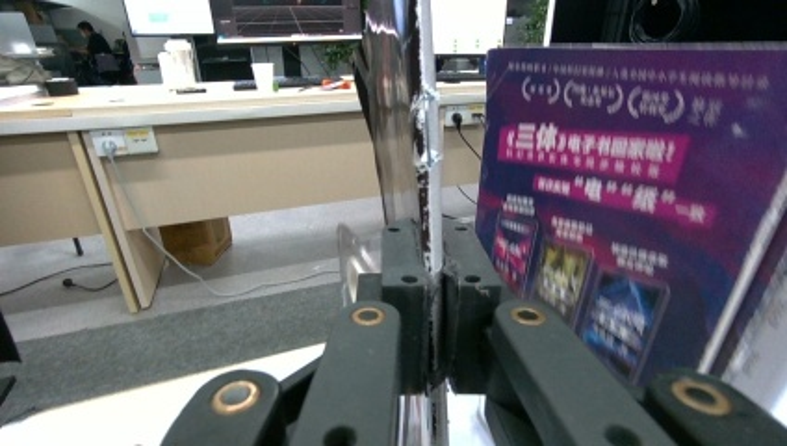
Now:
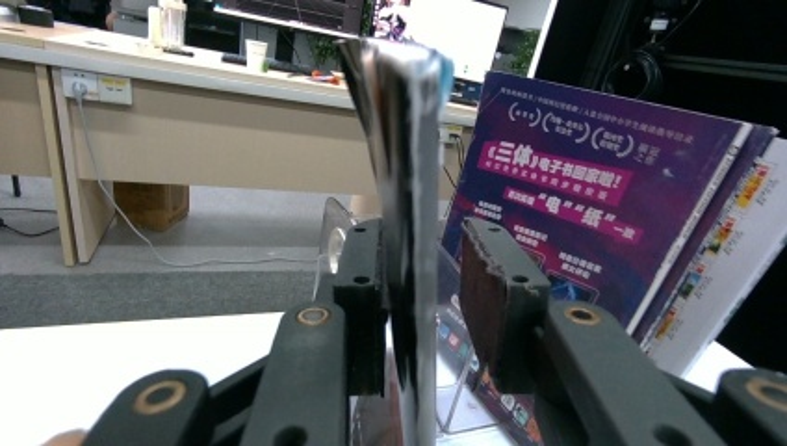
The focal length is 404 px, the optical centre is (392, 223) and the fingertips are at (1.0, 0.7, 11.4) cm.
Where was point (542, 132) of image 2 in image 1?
[566, 107]
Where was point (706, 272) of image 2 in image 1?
out of view
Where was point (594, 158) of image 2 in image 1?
[636, 127]
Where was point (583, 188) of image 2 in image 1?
[628, 167]
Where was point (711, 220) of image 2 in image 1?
out of view
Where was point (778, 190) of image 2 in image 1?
out of view
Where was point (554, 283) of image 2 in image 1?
[609, 282]
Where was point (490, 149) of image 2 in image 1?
[509, 136]
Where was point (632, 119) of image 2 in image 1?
[676, 71]
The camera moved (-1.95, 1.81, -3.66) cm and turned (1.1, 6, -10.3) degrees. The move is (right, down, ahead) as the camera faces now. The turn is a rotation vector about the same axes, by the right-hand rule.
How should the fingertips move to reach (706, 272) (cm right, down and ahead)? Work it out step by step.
In image 1: out of view, so can't triangulate
Estimated depth ≈ 27.7 cm
Right of the camera ≈ 21.8 cm
Down from the camera ≈ 3.4 cm
From the fingertips = (right, down, depth) − fingertips = (21.8, 3.4, 27.7) − (1.0, 0.7, 11.4) = (20.8, 2.7, 16.3) cm
Is that point where the fingertips would close? no
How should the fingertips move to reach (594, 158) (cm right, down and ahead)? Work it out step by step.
In image 1: (636, 127)
Lens distortion: small
With the camera's turn undone = (636, 127) rotated by (-1.1, -6, 10.3) degrees = (592, 179)
Shift in y = 179 − 158 = 21 px
Pixels from centre = 179 − 223 = -44 px
Depth = (focal length × move down − pixels from centre × move ahead) ÷ shift = (404 × 1.81 − (-44) × (-3.66)) ÷ 21 = (731.24 − 161.04) ÷ 21 = 570.2 ÷ 21 = 27.2 cm
Right of the camera ≈ 13.8 cm
Down from the camera ≈ -4.3 cm
From the fingertips = (right, down, depth) − fingertips = (13.8, -4.3, 27.2) − (1.0, 0.7, 11.4) = (12.8, -5.0, 15.8) cm
Is that point where the fingertips would close? no
